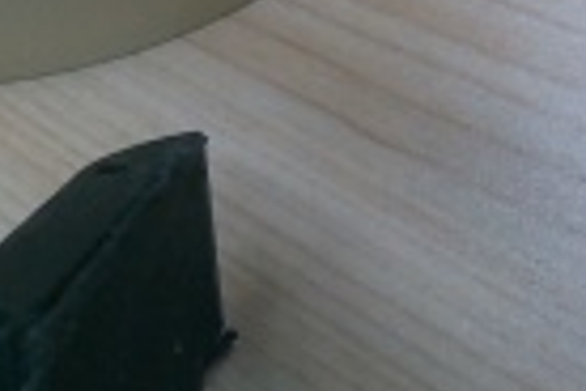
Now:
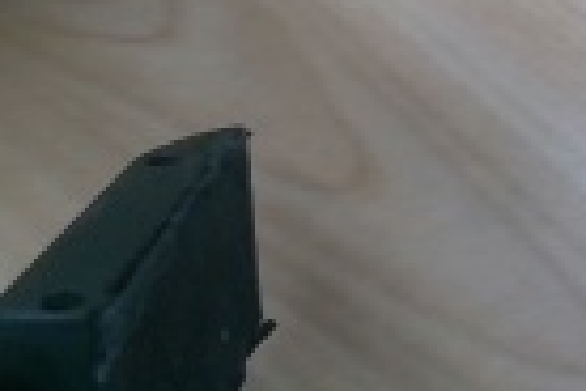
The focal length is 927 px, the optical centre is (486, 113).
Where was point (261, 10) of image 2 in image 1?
out of view
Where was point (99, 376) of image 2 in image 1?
on the gripper
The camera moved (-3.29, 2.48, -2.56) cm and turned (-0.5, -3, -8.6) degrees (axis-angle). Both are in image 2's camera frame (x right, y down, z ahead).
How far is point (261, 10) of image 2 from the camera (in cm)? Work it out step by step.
In image 1: out of view, so can't triangulate
Depth ≈ 13.3 cm
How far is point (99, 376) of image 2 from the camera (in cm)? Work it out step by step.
In image 1: it moves with the camera, so can't triangulate
Depth ≈ 6.0 cm
